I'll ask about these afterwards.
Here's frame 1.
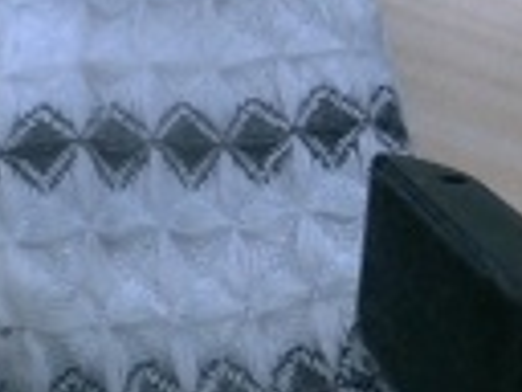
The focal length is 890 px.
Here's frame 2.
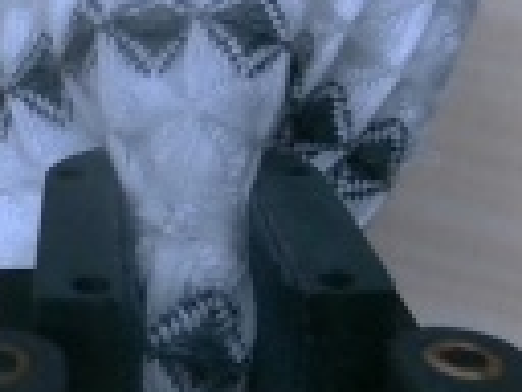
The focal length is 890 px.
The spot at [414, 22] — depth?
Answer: 4.4 in
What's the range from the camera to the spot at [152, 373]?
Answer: 3.5 in
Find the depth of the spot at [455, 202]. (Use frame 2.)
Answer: 7.1 in
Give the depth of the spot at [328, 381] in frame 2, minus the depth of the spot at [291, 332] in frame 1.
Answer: -1.3 in
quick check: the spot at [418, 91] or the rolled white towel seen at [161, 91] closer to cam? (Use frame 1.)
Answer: the rolled white towel seen at [161, 91]
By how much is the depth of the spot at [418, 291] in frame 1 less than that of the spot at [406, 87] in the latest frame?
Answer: 1.1 in
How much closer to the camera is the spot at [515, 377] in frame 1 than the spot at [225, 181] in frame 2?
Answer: 0.8 in
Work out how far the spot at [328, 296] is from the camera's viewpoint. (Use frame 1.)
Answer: 4.7 in
